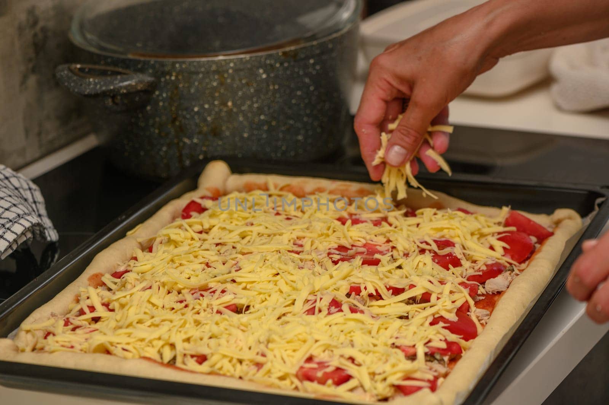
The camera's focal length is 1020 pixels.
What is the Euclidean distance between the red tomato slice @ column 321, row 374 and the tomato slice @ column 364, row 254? 171 mm.
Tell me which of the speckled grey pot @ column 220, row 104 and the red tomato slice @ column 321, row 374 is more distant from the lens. The speckled grey pot.
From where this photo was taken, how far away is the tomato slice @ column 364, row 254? 869 mm.
